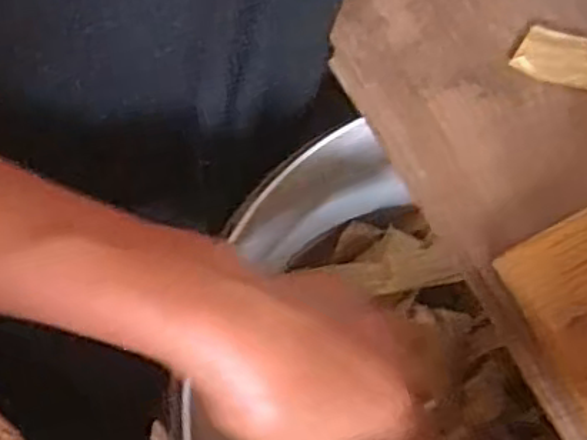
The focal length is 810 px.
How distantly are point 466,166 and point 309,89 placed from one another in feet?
0.283

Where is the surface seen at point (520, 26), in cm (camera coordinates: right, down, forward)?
(11.1, -9.4, 39.3)

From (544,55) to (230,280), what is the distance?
0.643 ft

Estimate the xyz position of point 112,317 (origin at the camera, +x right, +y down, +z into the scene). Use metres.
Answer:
(-0.065, 0.035, 0.293)

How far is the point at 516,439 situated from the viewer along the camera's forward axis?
22.55 inches

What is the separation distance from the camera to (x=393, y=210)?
606mm

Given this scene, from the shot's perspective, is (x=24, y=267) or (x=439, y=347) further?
(x=439, y=347)

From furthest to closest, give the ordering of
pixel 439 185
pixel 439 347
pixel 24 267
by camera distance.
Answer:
pixel 439 347 → pixel 439 185 → pixel 24 267

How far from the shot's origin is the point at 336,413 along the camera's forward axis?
0.307 meters

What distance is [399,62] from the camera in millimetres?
388

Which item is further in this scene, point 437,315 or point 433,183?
point 437,315

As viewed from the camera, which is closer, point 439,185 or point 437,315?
point 439,185

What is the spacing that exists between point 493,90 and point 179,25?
153 millimetres

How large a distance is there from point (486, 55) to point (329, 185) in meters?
0.125

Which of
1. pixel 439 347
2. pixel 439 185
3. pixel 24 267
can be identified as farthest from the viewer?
pixel 439 347

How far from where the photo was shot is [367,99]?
387 mm

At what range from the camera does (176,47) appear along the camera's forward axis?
0.343 meters

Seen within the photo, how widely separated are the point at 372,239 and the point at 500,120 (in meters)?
0.223

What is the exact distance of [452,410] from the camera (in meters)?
0.539

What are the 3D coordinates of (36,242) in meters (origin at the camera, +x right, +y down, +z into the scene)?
(-0.089, 0.008, 0.281)

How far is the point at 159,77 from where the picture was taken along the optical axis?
347 mm

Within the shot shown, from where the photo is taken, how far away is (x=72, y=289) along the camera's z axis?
0.287 m

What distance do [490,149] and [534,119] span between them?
2.6cm
